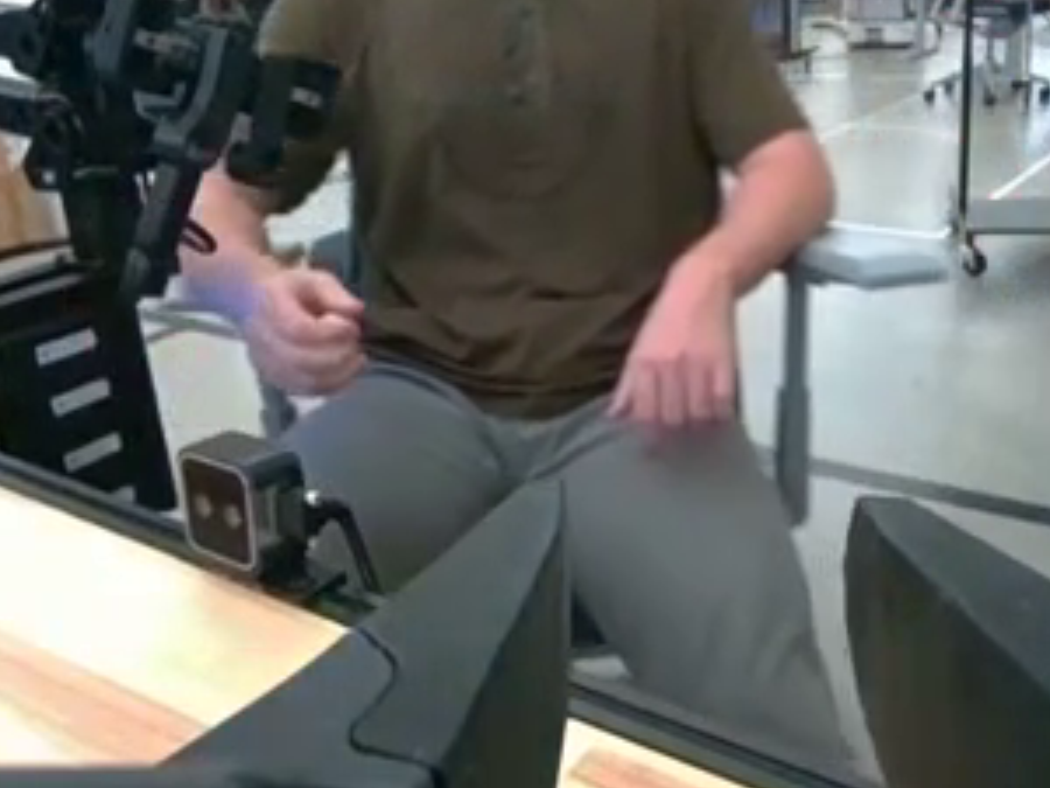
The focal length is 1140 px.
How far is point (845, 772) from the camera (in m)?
0.335
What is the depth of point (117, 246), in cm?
86.4
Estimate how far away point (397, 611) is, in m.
0.078
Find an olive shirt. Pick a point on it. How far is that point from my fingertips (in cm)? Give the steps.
Where the fingertips would meet: pixel (710, 534), depth ≈ 11.0 cm
Olive shirt: pixel (561, 85), depth ≈ 84.4 cm
Ahead = object depth - fingertip depth = 84.4 - 11.0 = 73.4 cm
Right of the fingertips ≈ -4.2 cm
Down from the fingertips ≈ -20.5 cm
Distance = sqrt(ahead^2 + right^2 + down^2) = sqrt(73.4^2 + (-4.2)^2 + (-20.5)^2) = 76.3 cm
